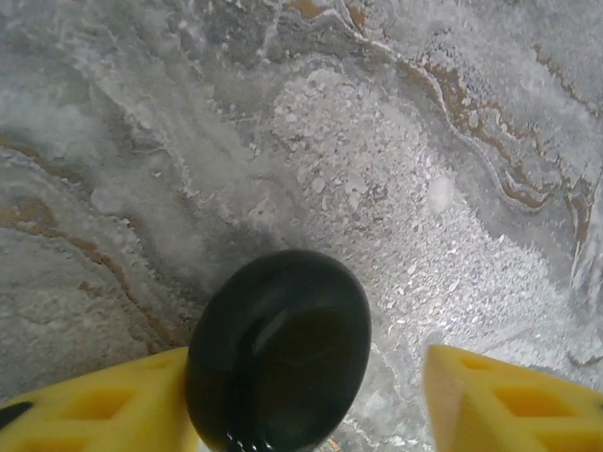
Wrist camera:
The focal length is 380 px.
Give me the depth of the spot at x=141, y=62. [millimetres] -> 79 mm
nearer the camera? the spot at x=477, y=19 or the spot at x=99, y=301 -> The spot at x=99, y=301
Give me the depth of the spot at x=347, y=230. [millimetres] -> 109 mm
Find the distance between the spot at x=404, y=58 and the camera. [millimetres] -> 110 mm
